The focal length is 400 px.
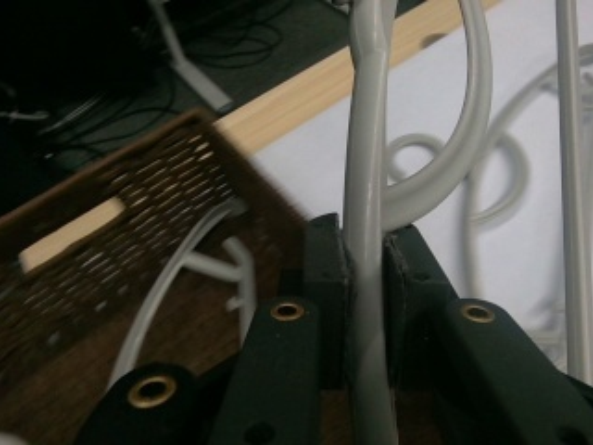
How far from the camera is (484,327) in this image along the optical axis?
0.066 m

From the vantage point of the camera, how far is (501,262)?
32.5 centimetres

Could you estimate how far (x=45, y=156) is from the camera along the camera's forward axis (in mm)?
1383

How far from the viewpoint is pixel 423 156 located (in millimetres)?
399

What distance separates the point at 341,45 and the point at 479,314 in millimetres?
1733

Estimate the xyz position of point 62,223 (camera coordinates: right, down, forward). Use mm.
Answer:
(-160, 1, 284)

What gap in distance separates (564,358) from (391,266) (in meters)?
0.273

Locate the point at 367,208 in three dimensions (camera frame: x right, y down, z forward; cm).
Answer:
(1.7, -0.3, 9.4)

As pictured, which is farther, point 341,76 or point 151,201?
point 341,76

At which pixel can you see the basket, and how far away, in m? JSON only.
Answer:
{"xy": [41, 306], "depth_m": 0.316}

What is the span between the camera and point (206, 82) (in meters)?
1.575

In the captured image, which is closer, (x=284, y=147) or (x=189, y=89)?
(x=284, y=147)

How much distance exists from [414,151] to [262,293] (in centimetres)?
21.1

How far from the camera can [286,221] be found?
0.261m

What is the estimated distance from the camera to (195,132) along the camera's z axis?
0.996ft

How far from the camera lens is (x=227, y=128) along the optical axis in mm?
485

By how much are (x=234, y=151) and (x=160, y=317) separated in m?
0.156

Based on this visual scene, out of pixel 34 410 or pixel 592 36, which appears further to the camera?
pixel 592 36
